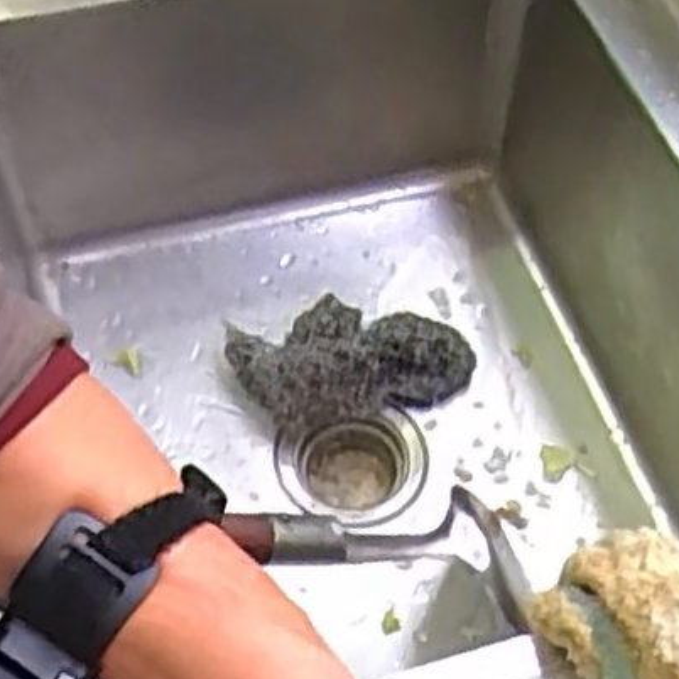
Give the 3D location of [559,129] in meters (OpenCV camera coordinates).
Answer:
(0.179, -0.171, 0.940)

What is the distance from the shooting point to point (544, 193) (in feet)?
3.237

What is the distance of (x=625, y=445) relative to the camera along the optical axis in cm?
87.6

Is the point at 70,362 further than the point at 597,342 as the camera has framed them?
No

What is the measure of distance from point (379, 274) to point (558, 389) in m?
0.184

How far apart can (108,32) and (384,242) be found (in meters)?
0.298

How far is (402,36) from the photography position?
0.946 metres

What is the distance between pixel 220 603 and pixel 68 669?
5.5 centimetres

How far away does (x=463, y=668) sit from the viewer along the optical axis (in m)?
0.520

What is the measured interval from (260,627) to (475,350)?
1.993 ft

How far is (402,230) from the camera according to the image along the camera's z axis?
1.006 m

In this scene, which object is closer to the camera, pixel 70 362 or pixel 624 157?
pixel 70 362

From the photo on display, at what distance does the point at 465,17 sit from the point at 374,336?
0.260m

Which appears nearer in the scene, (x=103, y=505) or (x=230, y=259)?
(x=103, y=505)

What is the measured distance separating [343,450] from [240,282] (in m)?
0.173

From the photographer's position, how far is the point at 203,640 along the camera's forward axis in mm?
345

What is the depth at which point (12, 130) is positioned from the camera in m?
0.867

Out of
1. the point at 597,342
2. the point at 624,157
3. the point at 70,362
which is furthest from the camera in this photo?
the point at 597,342

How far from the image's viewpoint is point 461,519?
0.729 m

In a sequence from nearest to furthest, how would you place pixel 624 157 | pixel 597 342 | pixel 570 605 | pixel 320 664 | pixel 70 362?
pixel 320 664 < pixel 70 362 < pixel 570 605 < pixel 624 157 < pixel 597 342

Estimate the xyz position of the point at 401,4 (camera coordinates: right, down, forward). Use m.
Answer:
(0.048, -0.259, 0.897)

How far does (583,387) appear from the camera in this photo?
2.976ft

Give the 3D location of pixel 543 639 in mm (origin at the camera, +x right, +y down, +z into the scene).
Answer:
(92, 136, 521)
